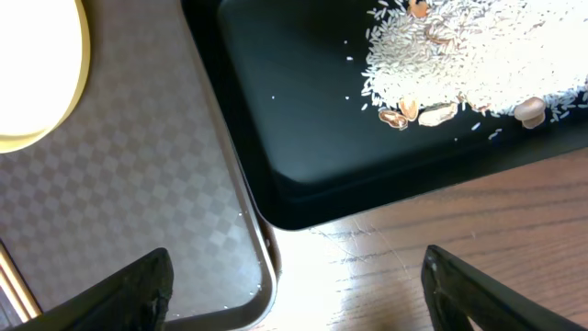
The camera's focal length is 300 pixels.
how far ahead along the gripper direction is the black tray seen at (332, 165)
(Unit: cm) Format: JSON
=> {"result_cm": 14.3}
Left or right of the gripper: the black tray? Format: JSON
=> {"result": "right"}
